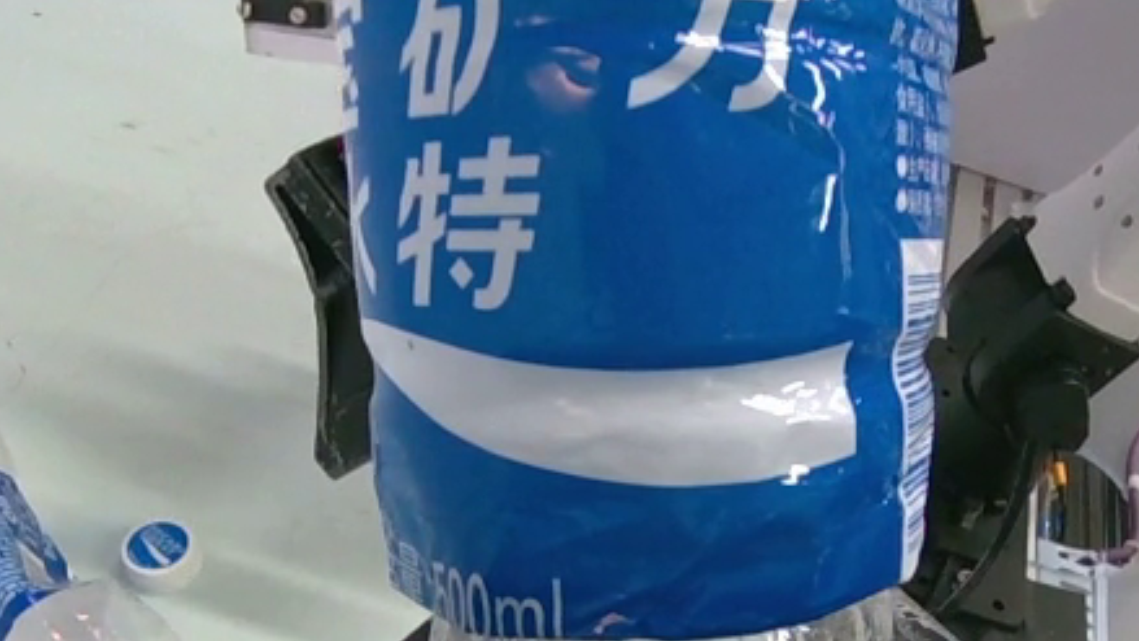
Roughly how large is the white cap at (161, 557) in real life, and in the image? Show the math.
Physical size ≈ 3.1 cm
Endpoints: (154, 523), (168, 592)
Apparent size = √((168 − 154)² + (592 − 523)²) = 70 px
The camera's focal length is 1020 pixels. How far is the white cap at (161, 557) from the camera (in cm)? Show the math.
Depth = focal length × physical size / apparent size = 1020 × 3.1 / 70 = 45.2 cm
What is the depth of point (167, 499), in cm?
46.7
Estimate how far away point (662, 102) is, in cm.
7.5
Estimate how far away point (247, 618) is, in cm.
44.0
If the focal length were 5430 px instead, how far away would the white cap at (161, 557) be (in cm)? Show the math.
Depth = focal length × physical size / apparent size = 5430 × 3.1 / 70 = 240.5 cm
